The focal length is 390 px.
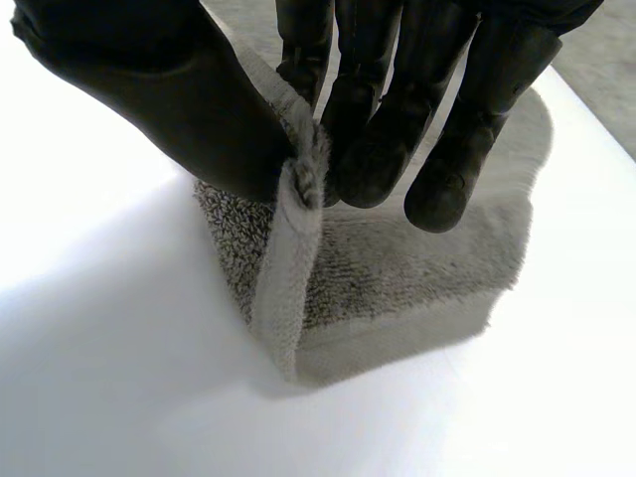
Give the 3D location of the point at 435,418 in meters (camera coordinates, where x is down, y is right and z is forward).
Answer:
(0.133, 0.088, 0.282)

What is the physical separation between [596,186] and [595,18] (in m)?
0.25

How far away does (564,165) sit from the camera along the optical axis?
0.45 meters

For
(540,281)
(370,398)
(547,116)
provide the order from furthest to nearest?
1. (547,116)
2. (540,281)
3. (370,398)

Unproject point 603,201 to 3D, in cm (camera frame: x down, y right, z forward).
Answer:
(-4.0, 34.1, 45.7)

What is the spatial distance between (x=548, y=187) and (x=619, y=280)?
12.2 cm

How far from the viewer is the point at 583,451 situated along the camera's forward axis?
1.040 feet

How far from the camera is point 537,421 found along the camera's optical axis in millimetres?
313

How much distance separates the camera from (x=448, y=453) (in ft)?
0.91

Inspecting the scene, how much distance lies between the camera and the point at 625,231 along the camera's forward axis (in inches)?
17.69

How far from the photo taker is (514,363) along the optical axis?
0.32 meters

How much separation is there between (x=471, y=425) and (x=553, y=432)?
8.1cm

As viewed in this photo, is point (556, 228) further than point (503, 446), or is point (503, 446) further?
point (556, 228)

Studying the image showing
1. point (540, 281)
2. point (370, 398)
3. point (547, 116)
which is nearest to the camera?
point (370, 398)

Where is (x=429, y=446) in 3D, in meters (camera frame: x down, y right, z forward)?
(0.149, 0.081, 0.273)

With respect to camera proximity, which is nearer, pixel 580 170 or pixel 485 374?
pixel 485 374

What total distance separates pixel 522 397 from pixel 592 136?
0.39 metres

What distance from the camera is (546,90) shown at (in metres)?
0.53

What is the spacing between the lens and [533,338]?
34.1 cm

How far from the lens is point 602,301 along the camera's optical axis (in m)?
0.39

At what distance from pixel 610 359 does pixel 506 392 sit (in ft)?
0.44

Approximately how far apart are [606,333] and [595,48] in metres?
0.41

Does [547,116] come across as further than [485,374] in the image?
Yes
